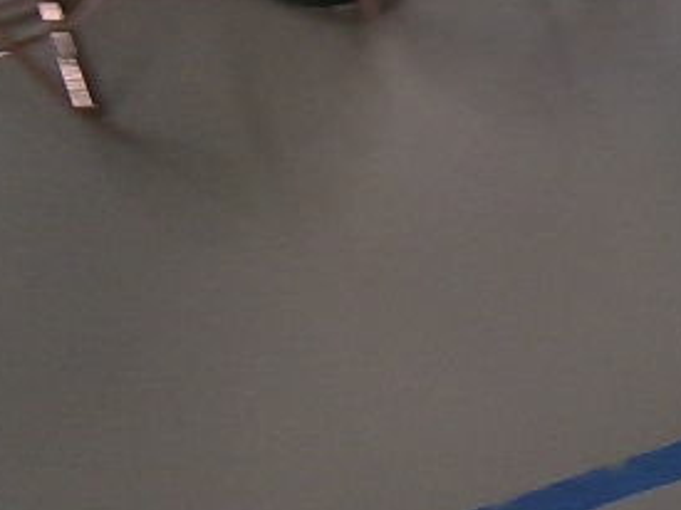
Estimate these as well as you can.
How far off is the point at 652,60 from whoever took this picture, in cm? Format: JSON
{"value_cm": 38.9}
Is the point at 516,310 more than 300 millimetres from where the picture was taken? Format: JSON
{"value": true}
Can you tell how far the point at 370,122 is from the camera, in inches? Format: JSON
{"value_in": 16.1}
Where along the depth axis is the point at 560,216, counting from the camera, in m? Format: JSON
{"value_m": 0.397}
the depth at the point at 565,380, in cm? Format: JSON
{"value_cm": 39.8}
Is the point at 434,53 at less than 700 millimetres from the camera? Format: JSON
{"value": true}
